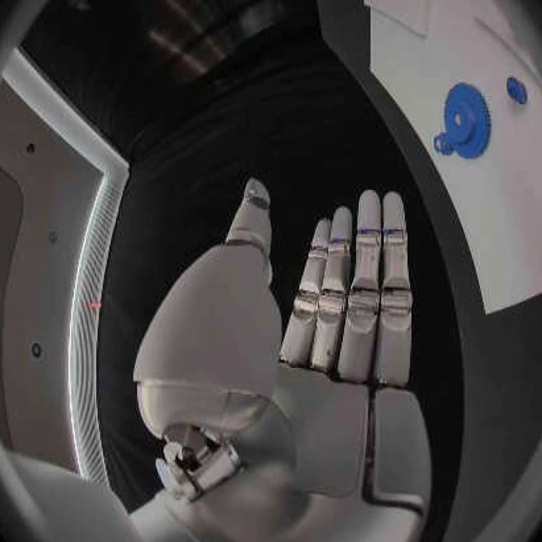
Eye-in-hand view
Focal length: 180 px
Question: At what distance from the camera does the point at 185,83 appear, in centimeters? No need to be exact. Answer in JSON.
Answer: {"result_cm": 85}

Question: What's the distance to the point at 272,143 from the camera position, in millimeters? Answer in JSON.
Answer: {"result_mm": 687}

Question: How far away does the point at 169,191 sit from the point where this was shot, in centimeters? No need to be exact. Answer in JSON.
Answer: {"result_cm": 91}

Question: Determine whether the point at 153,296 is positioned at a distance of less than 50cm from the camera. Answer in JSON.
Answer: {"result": false}

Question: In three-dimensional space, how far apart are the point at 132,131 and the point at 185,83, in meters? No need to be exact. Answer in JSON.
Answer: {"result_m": 0.57}

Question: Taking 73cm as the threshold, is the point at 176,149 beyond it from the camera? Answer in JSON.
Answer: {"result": true}

